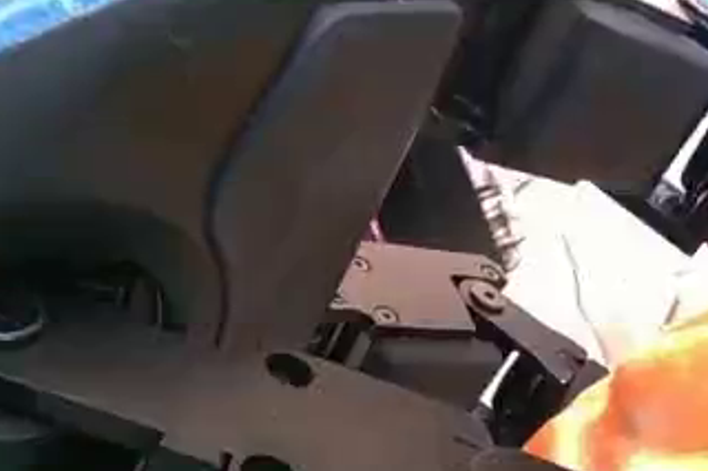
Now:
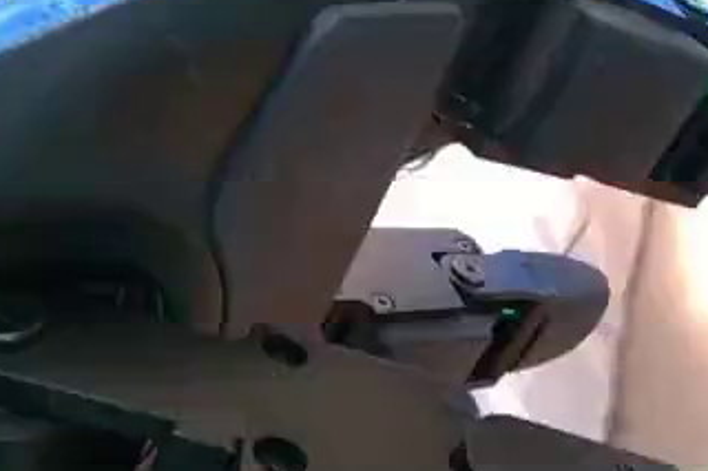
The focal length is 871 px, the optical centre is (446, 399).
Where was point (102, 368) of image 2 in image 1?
on the gripper
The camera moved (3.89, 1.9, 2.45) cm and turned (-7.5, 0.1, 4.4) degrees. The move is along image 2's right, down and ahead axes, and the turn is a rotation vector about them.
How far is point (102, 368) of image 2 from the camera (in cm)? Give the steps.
Same point in image 1: it moves with the camera, so can't triangulate
Estimated depth ≈ 6.1 cm
